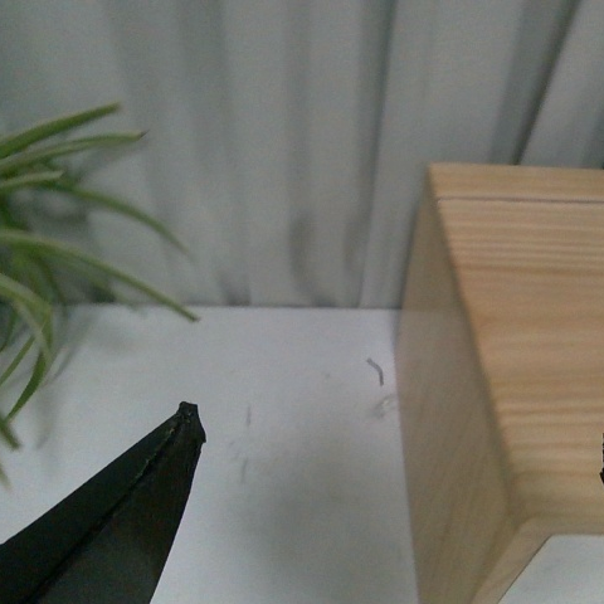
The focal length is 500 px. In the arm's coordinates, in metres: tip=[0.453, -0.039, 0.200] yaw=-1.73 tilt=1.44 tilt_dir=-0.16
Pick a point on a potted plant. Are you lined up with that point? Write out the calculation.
Potted plant: pixel (13, 267)
Going straight down, the gripper lands at: (360, 585)
Gap right in the picture ~ -0.274 m
Gap up in the picture ~ 0.276 m
Picture right, in the arm's axes = (cos(yaw), sin(yaw)) = (cos(-1.73), sin(-1.73)) = (-0.159, -0.987)
Picture up, in the arm's axes = (-sin(yaw), cos(yaw)) = (0.987, -0.159)
Move = gap right * picture right + gap up * picture up = -0.274 * (-0.159, -0.987) + 0.276 * (0.987, -0.159) = (0.316, 0.227) m
New position = tip + move = (0.453, -0.039) + (0.316, 0.227) = (0.769, 0.188) m
Distance to move = sqrt(0.316**2 + 0.227**2) = 0.389 m
Lined up (within 0.02 m)? 0.389 >= 0.02, so no
